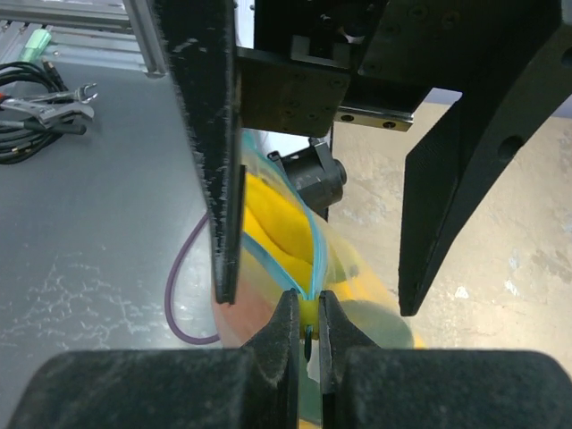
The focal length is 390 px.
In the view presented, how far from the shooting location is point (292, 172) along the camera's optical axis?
0.396 m

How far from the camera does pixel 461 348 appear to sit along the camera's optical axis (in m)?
0.450

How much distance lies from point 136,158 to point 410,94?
49.5cm

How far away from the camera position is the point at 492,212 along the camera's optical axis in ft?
1.786

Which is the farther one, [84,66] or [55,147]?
[84,66]

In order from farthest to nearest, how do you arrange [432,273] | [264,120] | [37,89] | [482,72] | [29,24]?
[29,24] > [37,89] > [264,120] > [432,273] > [482,72]

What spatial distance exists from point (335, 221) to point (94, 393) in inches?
20.16

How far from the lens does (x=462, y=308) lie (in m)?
0.475

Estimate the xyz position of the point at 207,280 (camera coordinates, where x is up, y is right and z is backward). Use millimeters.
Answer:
(-82, -96, -489)

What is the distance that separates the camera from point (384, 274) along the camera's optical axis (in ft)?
1.636

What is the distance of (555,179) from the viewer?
0.572 m

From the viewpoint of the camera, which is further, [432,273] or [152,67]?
[152,67]

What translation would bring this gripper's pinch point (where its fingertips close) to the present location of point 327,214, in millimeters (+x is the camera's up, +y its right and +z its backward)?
(28, 49, -388)

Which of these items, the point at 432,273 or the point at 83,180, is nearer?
the point at 432,273

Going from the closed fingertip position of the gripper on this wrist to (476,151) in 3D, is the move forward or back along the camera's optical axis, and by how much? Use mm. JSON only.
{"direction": "back", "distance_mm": 27}

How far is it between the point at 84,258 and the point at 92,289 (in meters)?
0.044

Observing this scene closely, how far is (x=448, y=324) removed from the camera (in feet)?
1.528

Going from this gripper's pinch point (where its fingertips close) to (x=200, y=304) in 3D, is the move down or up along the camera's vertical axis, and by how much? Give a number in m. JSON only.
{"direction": "down", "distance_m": 0.080}

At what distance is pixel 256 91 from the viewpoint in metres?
0.155

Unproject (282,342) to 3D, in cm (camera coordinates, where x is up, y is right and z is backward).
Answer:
(-2.7, -0.1, -8.3)

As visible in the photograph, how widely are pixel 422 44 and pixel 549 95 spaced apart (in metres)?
0.040

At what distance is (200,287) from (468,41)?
1.401ft

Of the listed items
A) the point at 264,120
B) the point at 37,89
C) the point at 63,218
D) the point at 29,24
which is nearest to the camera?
the point at 264,120

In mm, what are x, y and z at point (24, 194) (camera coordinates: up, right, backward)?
(27, -354, -551)

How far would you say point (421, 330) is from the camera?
0.463 meters

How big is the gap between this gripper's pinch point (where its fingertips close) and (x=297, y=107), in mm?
74

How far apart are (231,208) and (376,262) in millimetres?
402
